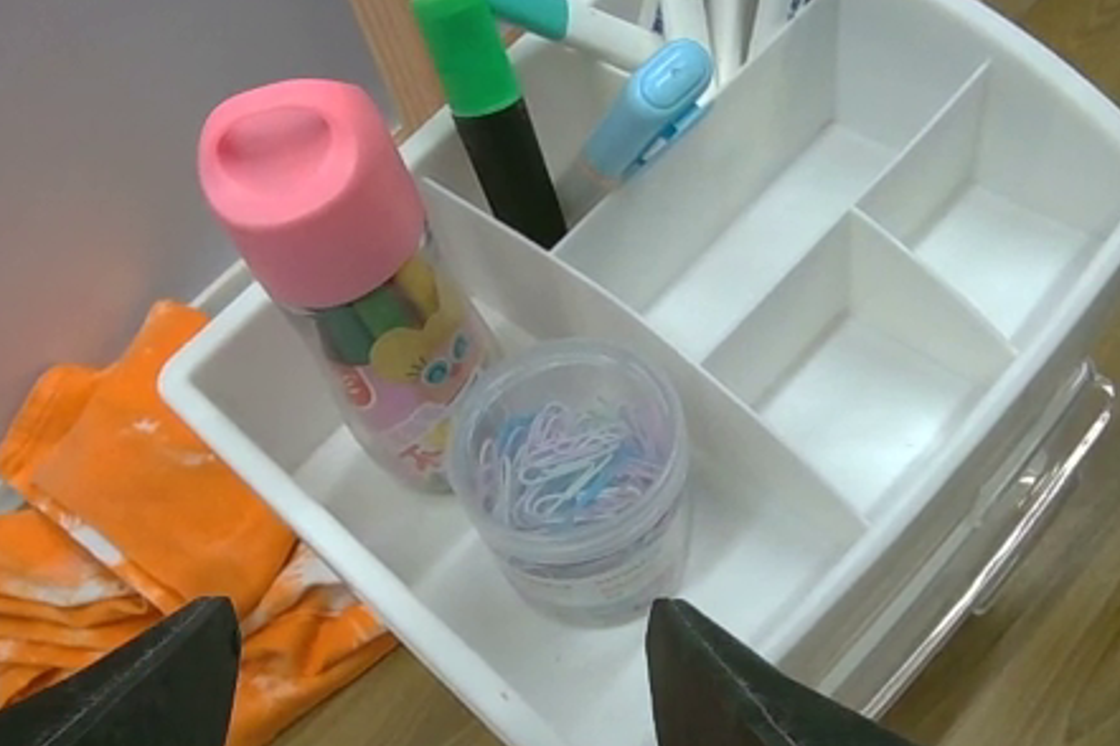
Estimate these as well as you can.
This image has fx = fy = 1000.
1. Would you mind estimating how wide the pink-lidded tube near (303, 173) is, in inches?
approx. 1.5 inches
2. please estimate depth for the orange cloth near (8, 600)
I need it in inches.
approx. 19.8 inches
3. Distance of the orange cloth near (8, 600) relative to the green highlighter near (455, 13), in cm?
approx. 38.3 centimetres
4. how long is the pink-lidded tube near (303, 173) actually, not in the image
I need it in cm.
approx. 9.2 centimetres
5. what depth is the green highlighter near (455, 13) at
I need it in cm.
approx. 25.8 centimetres
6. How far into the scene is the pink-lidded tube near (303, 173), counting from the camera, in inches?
approx. 8.0 inches
